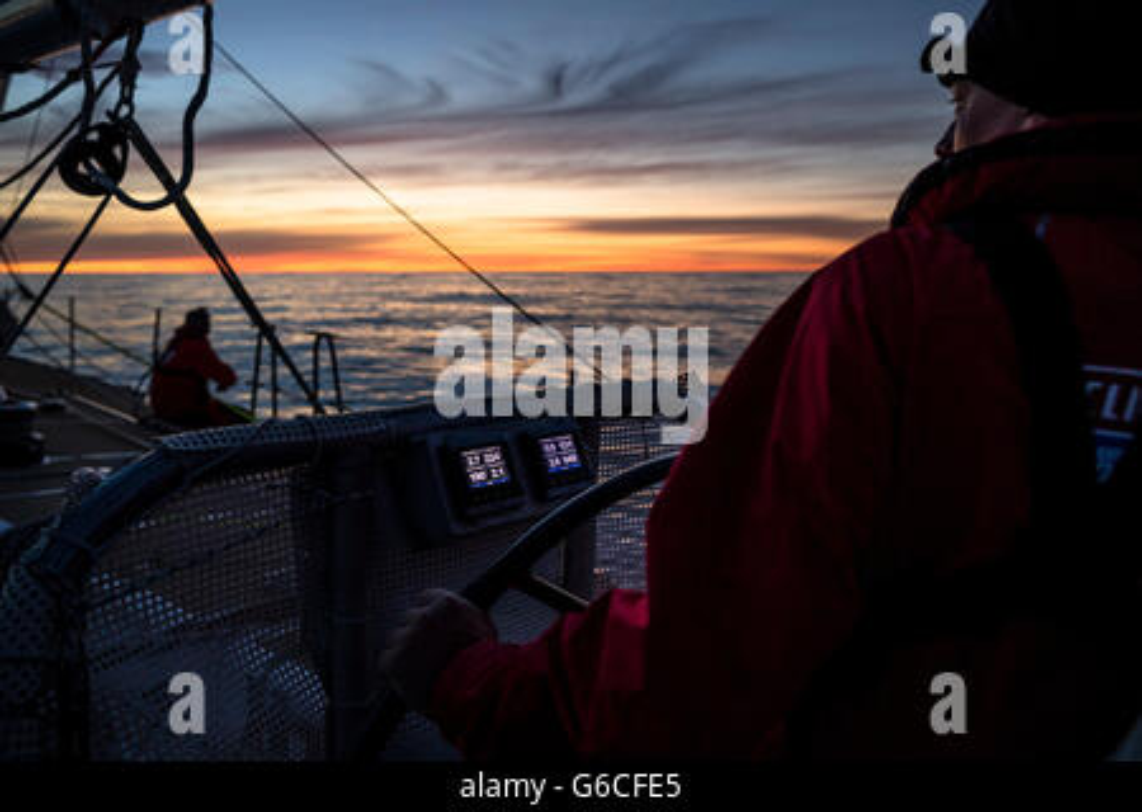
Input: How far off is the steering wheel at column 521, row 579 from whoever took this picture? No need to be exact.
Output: About 208 cm
